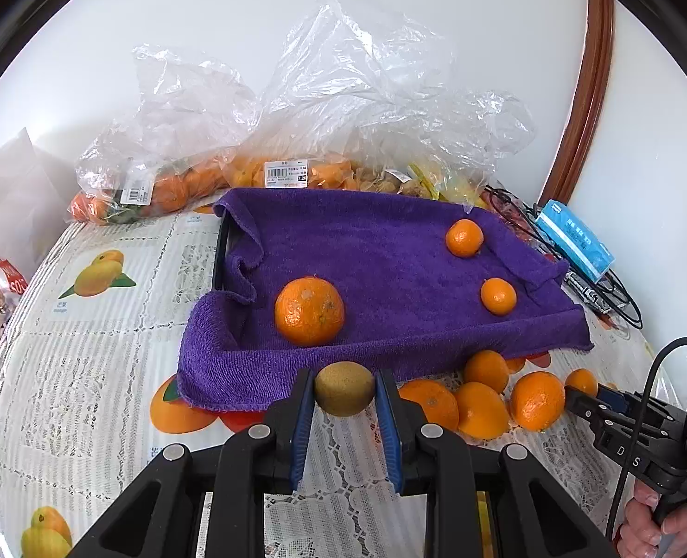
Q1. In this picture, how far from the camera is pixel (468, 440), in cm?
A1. 14.3cm.

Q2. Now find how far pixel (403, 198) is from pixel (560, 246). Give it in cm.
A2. Somewhere around 30.5cm.

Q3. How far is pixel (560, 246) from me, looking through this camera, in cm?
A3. Estimated at 38.1cm.

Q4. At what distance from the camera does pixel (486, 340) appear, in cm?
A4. 17.2cm or so.

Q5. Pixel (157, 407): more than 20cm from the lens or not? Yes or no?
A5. No

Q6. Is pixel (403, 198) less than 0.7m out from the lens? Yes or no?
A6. Yes

